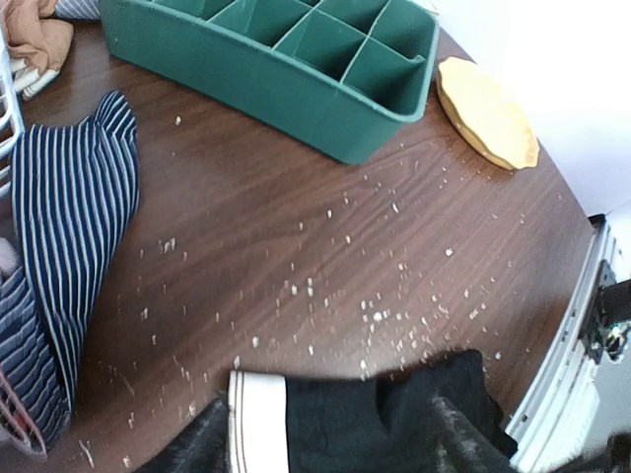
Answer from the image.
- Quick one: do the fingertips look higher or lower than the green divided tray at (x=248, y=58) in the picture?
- lower
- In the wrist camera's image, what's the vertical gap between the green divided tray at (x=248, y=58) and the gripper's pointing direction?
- 12 cm up
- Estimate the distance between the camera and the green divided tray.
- 21 cm
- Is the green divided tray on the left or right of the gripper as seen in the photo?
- left
